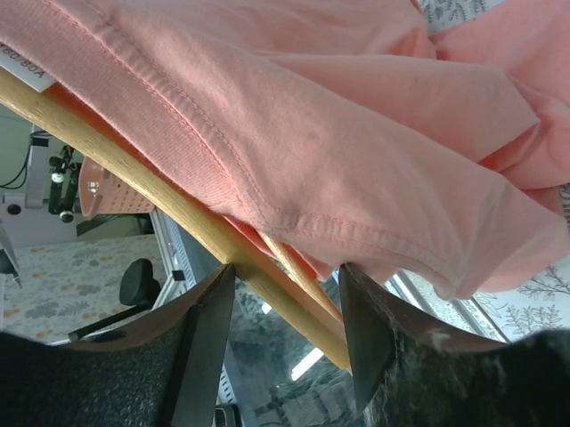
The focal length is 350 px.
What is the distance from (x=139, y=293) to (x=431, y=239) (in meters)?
1.734

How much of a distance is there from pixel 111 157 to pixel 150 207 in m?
0.923

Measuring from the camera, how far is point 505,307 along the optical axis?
0.317 m

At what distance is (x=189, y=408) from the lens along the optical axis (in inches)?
3.39

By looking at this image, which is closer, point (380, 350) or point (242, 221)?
point (380, 350)

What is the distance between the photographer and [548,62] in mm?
290

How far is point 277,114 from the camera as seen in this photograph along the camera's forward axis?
5.16 inches

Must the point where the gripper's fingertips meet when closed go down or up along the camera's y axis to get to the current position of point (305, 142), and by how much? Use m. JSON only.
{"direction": "up", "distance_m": 0.047}

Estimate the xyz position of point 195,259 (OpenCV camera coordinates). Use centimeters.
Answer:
(-21.8, 9.8, 82.0)

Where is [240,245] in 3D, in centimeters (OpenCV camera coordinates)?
(-2.0, 1.2, 14.2)

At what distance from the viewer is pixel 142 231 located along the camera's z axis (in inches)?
107.96

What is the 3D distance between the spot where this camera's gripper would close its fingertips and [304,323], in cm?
2.8

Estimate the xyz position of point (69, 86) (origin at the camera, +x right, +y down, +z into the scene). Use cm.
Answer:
(-7.2, -4.3, 11.4)

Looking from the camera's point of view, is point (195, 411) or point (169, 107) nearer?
point (195, 411)

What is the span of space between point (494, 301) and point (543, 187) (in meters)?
0.113

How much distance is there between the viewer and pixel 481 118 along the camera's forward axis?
236 millimetres

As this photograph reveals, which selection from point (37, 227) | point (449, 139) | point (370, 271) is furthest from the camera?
point (37, 227)

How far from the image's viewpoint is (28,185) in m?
0.723

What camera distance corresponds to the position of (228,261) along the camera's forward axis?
0.142 meters

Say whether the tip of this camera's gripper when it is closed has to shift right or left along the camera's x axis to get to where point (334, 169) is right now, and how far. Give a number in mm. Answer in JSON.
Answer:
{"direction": "right", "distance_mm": 19}

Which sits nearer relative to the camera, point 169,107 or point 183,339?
point 183,339

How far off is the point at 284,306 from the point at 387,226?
0.179 feet

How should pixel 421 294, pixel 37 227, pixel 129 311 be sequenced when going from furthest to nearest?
pixel 37 227 > pixel 129 311 > pixel 421 294

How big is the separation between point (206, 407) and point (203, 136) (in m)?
0.089

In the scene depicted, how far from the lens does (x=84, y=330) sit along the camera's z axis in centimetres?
160.1

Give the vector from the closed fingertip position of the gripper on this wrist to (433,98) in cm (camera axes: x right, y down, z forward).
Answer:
(9.2, -9.4, 6.8)
